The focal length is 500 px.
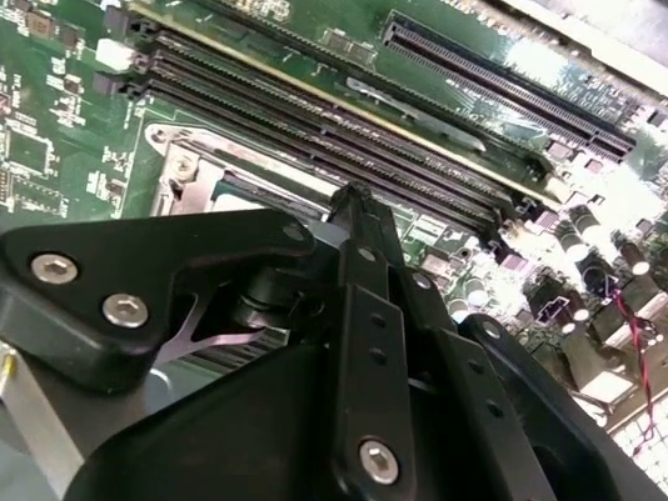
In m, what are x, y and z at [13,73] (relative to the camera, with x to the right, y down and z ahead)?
(-0.112, -0.062, 0.169)

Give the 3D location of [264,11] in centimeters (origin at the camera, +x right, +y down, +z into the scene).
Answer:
(-2.2, -7.5, 15.4)

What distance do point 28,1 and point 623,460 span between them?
0.203 metres

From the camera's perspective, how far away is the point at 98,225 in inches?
3.38

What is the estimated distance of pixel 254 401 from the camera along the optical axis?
73 millimetres

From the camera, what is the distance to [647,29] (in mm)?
88

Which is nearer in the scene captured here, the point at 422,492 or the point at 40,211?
the point at 422,492

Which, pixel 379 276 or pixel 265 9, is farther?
pixel 265 9

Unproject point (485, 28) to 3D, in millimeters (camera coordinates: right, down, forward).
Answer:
(47, -68, 152)

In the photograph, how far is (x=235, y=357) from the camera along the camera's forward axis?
245 millimetres

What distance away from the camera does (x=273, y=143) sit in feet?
0.570

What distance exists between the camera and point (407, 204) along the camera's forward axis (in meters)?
0.185

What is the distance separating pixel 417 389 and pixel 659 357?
0.154m

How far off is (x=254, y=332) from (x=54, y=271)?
0.047 m

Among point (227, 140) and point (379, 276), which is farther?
point (227, 140)

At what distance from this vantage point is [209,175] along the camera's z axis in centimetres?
18.0

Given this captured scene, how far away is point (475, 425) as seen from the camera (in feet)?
0.261

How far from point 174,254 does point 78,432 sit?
0.112ft

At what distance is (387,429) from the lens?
7.0 cm

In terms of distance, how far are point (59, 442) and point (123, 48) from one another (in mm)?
120

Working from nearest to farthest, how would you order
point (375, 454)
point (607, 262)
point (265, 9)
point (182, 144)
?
1. point (375, 454)
2. point (265, 9)
3. point (182, 144)
4. point (607, 262)

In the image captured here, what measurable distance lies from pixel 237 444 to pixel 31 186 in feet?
0.583

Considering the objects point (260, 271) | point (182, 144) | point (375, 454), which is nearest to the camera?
point (375, 454)
